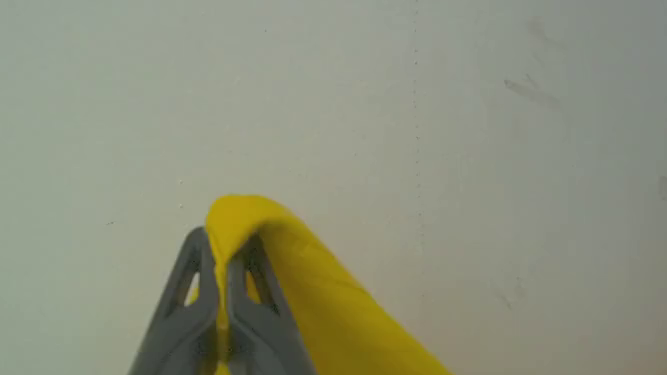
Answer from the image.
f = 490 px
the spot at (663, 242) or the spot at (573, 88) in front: The spot at (573, 88)
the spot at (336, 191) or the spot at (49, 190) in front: The spot at (49, 190)
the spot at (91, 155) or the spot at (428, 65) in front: The spot at (91, 155)
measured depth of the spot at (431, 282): 22 cm
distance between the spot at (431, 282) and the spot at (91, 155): 14 cm
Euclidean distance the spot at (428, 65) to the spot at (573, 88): 7 cm
